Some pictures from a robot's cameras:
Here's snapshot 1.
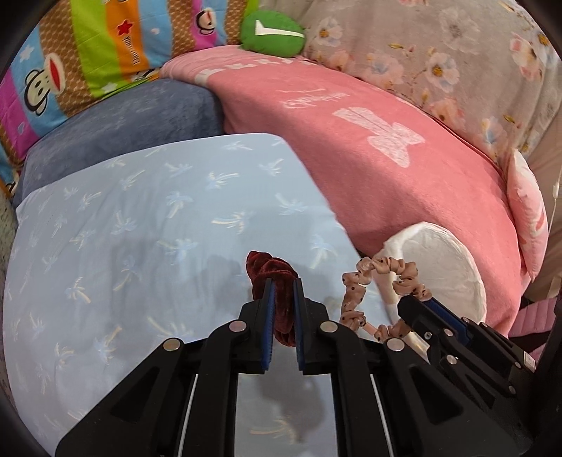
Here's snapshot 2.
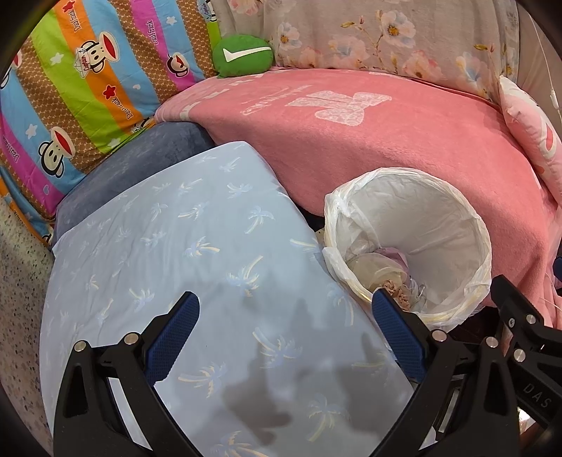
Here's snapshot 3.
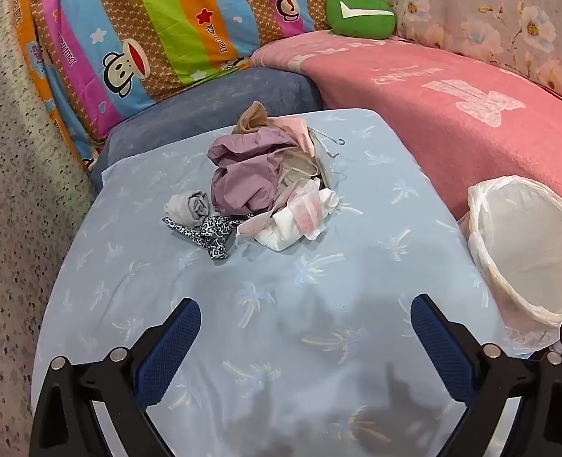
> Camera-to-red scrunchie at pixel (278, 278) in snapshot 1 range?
around 0.124m
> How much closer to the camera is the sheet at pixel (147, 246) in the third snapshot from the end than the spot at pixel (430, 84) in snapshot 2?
0.350m
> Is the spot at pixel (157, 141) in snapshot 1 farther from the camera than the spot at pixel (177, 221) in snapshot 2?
yes
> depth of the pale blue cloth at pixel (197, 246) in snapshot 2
around 0.289m
